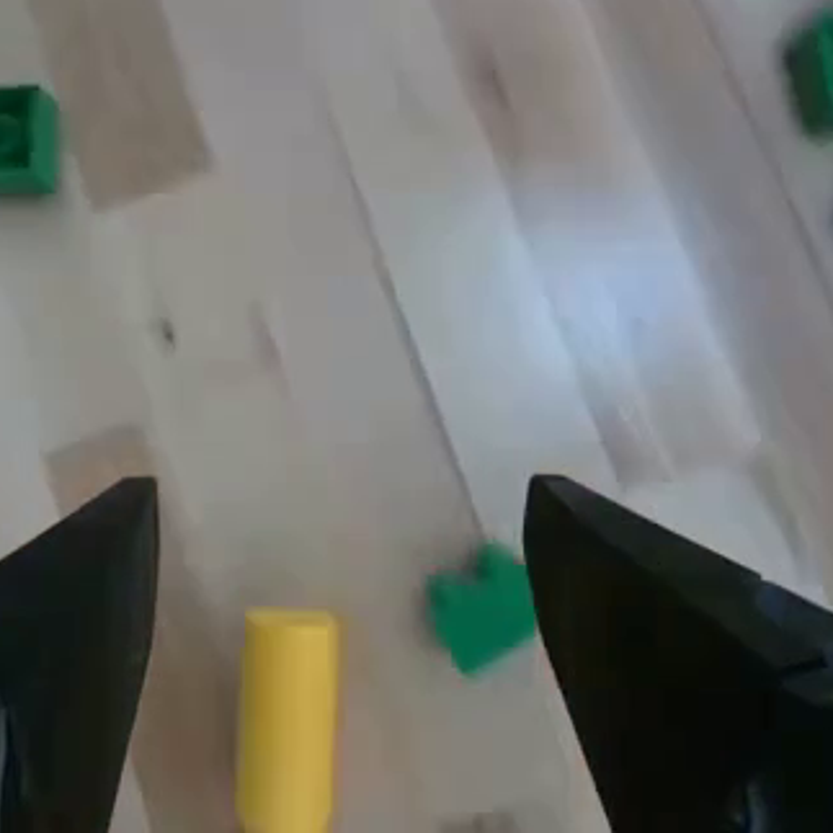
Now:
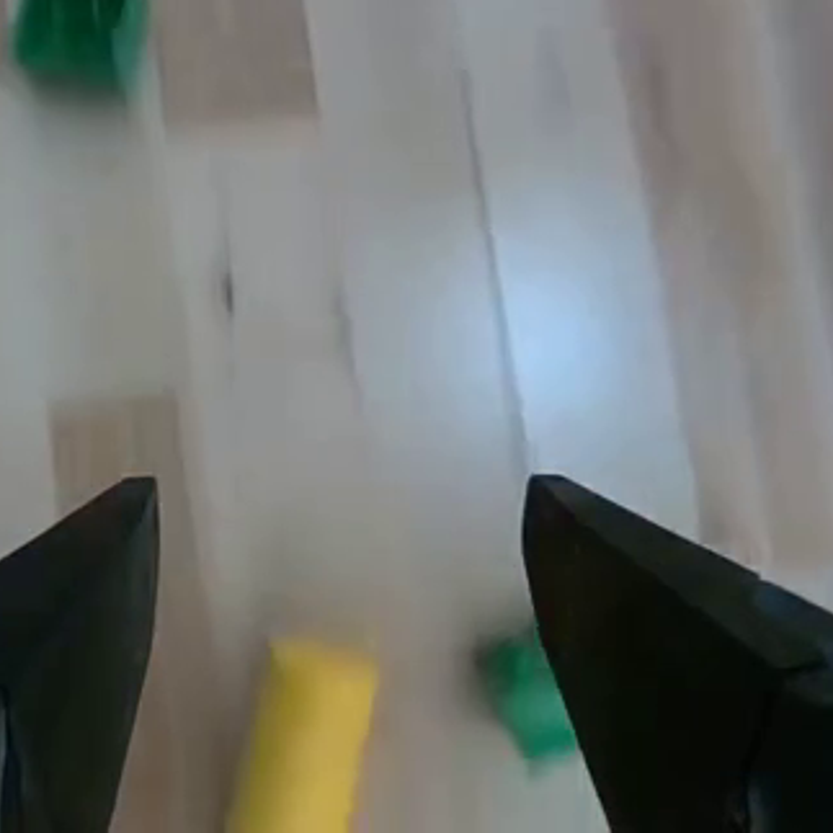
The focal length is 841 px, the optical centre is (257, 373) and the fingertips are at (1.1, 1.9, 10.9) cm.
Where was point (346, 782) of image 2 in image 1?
[327, 723]
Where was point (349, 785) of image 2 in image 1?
[330, 724]
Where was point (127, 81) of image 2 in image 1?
[53, 180]
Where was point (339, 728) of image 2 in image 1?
[305, 676]
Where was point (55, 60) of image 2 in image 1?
out of view
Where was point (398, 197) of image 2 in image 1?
[294, 226]
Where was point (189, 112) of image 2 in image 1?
[109, 191]
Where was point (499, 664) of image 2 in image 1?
[434, 599]
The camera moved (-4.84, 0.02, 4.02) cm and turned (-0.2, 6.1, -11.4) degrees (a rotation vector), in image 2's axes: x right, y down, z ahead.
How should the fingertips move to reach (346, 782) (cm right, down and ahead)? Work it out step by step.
In image 1: (327, 723)
Lens distortion: small
Without the rotation = (327, 723) rotated by (0.2, -6.1, 11.4) degrees = (168, 718)
Shift in x = 168 - 346 = -178 px
Pixels from centre = 168 - 257 = -89 px
Depth = (focal length × move right - pixels from centre × move ahead) / shift = (841 × (-4.84) - (-89) × 4.02) / (-178) = (-4070.44 - (-357.78)) / (-178) = -3712.66 / (-178) = 20.9 cm
Right of the camera = (x - centre x) × depth / focal length = (346 - 257) × 20.9 / 841 = 2.2 cm
Down from the camera = (y - centre y) × depth / focal length = (782 - 373) × 20.9 / 841 = 10.2 cm
From the fingertips = (right, down, depth) - fingertips = (2.2, 10.2, 20.9) - (1.1, 1.9, 10.9) = (1.1, 8.3, 10.0) cm
Is that point where the fingertips would close? no
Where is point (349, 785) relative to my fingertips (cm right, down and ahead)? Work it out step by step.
In image 1: (330, 724)
Lens distortion: small
Without the rotation = (330, 724) rotated by (0.2, -6.1, 11.4) degrees = (170, 719)
Shift in x = 170 - 349 = -179 px
Pixels from centre = 170 - 257 = -87 px
Depth = (focal length × move right - pixels from centre × move ahead) / shift = (841 × (-4.84) - (-87) × 4.02) / (-179) = (-4070.44 - (-349.74)) / (-179) = -3720.7 / (-179) = 20.8 cm
Right of the camera = (x - centre x) × depth / focal length = (349 - 257) × 20.8 / 841 = 2.3 cm
Down from the camera = (y - centre y) × depth / focal length = (785 - 373) × 20.8 / 841 = 10.2 cm
From the fingertips = (right, down, depth) - fingertips = (2.3, 10.2, 20.8) - (1.1, 1.9, 10.9) = (1.2, 8.3, 9.9) cm
Is that point where the fingertips would close? no
